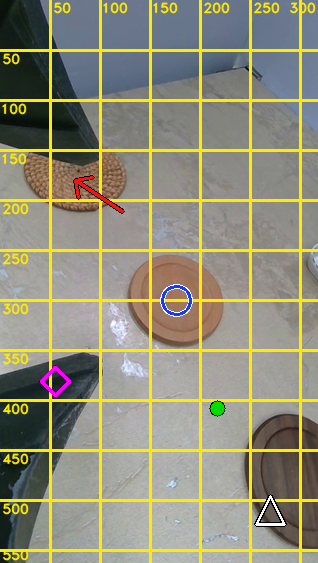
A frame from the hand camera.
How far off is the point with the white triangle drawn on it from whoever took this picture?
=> 24.5 centimetres.
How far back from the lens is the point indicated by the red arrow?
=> 35.0 centimetres.
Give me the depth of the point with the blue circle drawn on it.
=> 31.0 centimetres.
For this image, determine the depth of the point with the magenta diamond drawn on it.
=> 11.8 centimetres.
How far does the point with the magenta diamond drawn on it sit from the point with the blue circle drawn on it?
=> 20.0 centimetres.
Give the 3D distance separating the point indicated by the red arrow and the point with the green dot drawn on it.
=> 26.2 centimetres.
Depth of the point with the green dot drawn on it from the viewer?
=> 27.8 centimetres.
